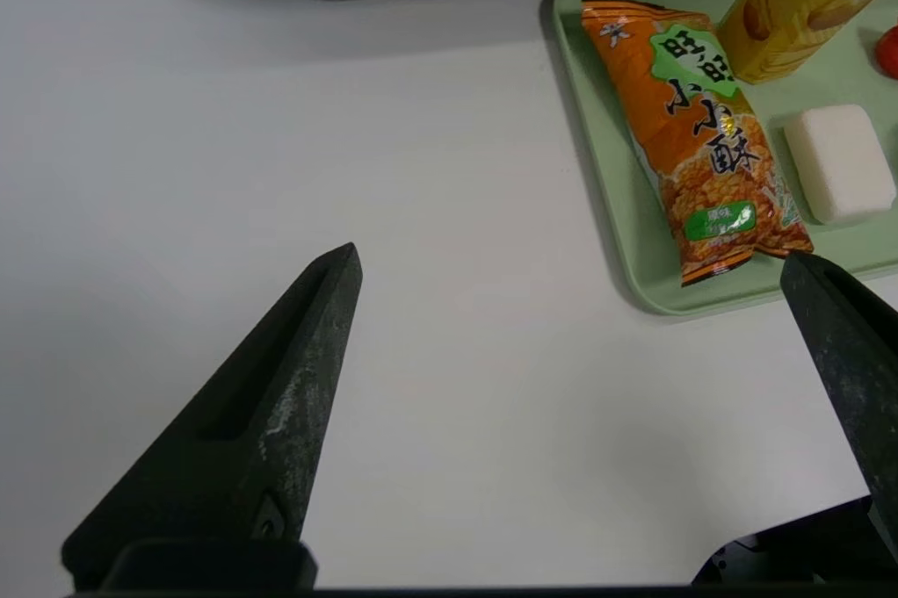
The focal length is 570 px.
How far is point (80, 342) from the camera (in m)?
0.311
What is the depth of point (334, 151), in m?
0.365
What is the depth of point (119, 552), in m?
0.061
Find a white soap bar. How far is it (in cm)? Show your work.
Pixel: (832, 138)
Endpoints: (822, 107), (859, 219)
Apparent size = √((859 − 822)² + (219 − 107)²) = 118 px
Physical size ≈ 8.6 cm
Distance from the camera = focal length × physical size / apparent size = 570 × 8.6 / 118 = 41.5 cm
